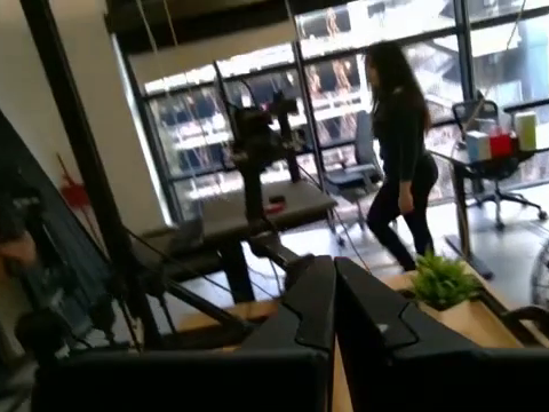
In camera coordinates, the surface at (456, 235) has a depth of 3.0 meters.
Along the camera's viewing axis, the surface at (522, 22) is 3.3 meters out.
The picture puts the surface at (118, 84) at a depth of 3.6 meters.
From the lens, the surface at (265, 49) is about 3.5 meters away.
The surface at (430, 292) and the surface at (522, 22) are 3.9 meters apart.
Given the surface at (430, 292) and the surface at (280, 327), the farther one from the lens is the surface at (430, 292).
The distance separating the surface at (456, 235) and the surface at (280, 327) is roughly 3.3 meters.
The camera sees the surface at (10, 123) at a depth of 3.1 meters.
